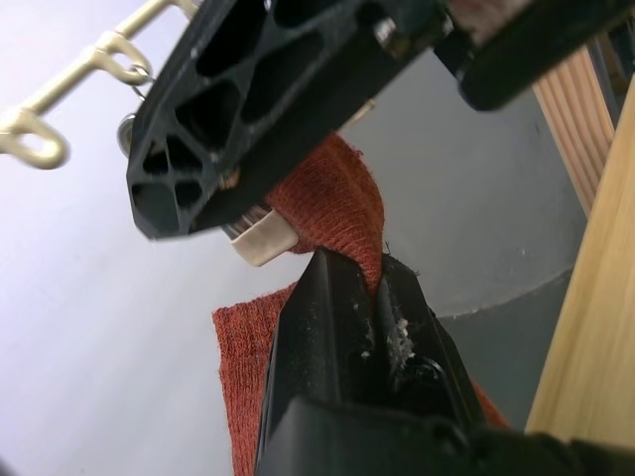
I'm trying to tell which is farther from the camera, the point at (567, 82) or the point at (288, 461). Answer: the point at (567, 82)
The point at (185, 134) and the point at (593, 118): distance? Answer: roughly 0.441 m
How far is the point at (298, 419) from me, looking through this camera? Answer: roughly 0.049 m
Depth of the point at (132, 156) from the viewer? Answer: roughly 0.078 m
